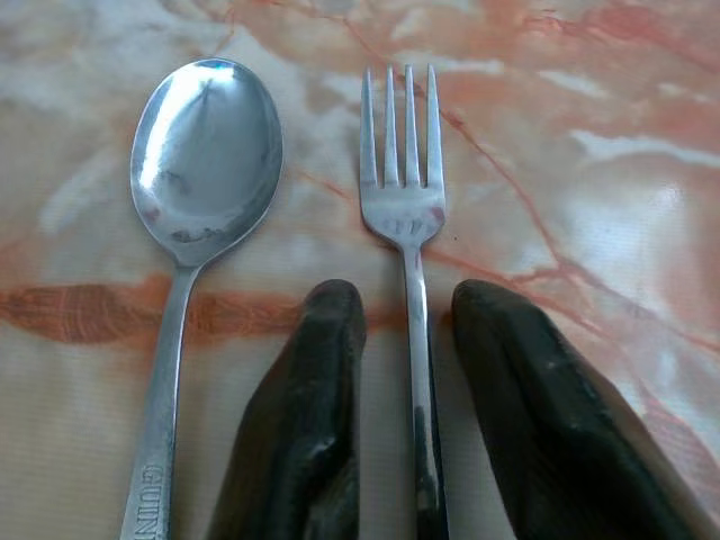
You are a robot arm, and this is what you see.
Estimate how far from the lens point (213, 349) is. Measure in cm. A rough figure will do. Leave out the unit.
11

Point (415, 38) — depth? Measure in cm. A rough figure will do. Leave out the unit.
16

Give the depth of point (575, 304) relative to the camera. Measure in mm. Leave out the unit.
113

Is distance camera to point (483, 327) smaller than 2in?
No

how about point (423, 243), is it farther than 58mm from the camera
Yes

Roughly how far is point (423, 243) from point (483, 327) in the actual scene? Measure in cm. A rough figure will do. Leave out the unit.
4

